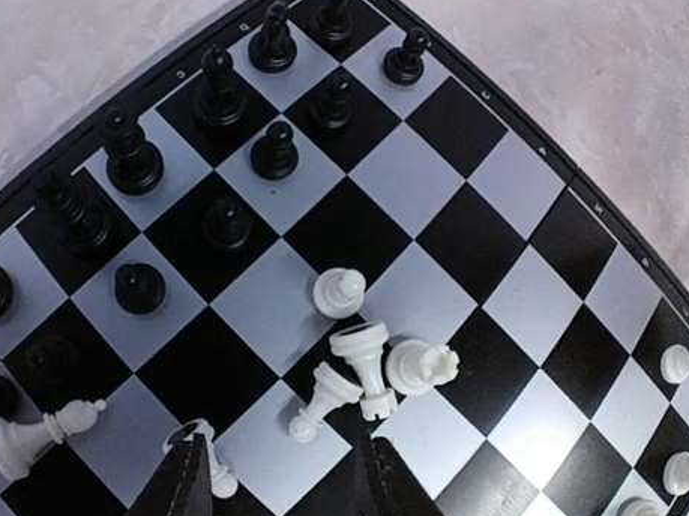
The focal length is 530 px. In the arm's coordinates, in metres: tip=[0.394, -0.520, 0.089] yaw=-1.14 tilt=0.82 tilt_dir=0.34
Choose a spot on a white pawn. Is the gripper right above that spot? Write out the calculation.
White pawn: pixel (335, 392)
Where the gripper would land: (263, 436)
Error right in the image ~ 0.019 m
Error up in the image ~ 0.013 m
Image right, in the arm's axes = (cos(yaw), sin(yaw)) = (cos(-1.14), sin(-1.14)) = (0.418, -0.909)
Image up, in the arm's axes = (-sin(yaw), cos(yaw)) = (0.909, 0.418)
Move = error right * image right + error up * image up = 0.019 * (0.418, -0.909) + 0.013 * (0.909, 0.418) = (0.020, -0.012) m
Target = tip + move = (0.394, -0.520) + (0.020, -0.012) = (0.414, -0.532) m
Distance to move = sqrt(0.020**2 + (-0.012)**2) = 0.023 m
Lined up (within 0.02 m)? 0.023 >= 0.02, so no
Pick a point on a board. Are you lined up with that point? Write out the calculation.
Board: pixel (491, 251)
Where the gripper would land: (263, 436)
Error right in the image ~ 0.080 m
Error up in the image ~ 0.058 m
Image right, in the arm's axes = (cos(yaw), sin(yaw)) = (cos(-1.14), sin(-1.14)) = (0.418, -0.909)
Image up, in the arm's axes = (-sin(yaw), cos(yaw)) = (0.909, 0.418)
Move = error right * image right + error up * image up = 0.080 * (0.418, -0.909) + 0.058 * (0.909, 0.418) = (0.086, -0.048) m
Target = tip + move = (0.394, -0.520) + (0.086, -0.048) = (0.480, -0.568) m
Distance to move = sqrt(0.086**2 + (-0.048)**2) = 0.098 m
Lined up (within 0.02 m)? 0.098 >= 0.02, so no
